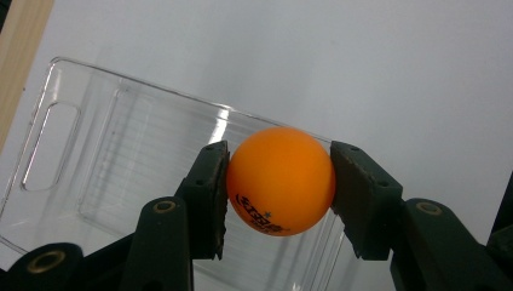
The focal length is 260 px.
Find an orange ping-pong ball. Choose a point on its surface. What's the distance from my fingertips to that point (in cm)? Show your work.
Where the fingertips would meet: at (278, 163), depth ≈ 11.4 cm
Orange ping-pong ball: at (281, 181), depth ≈ 7.3 cm
Forward = object depth − fingertip depth = 7.3 − 11.4 = -4.1 cm
Right of the fingertips ≈ -0.3 cm
Down from the fingertips ≈ 0.2 cm
Total distance = √(forward² + right² + down²) = √((-4.1)² + (-0.3)² + 0.2²) = 4.1 cm
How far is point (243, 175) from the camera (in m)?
0.08
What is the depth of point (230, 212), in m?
0.26
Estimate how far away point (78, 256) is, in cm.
5.2
